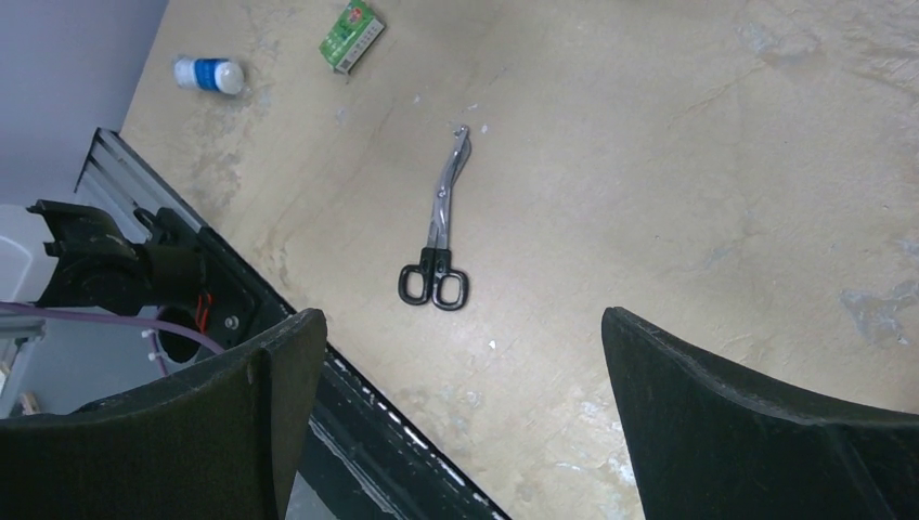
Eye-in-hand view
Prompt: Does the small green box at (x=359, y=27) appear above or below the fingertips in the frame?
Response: above

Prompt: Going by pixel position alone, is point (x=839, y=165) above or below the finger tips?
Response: above

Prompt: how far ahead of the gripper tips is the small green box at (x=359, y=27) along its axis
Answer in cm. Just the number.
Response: 33.1

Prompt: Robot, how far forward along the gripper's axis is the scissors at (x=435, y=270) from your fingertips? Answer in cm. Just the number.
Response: 15.2

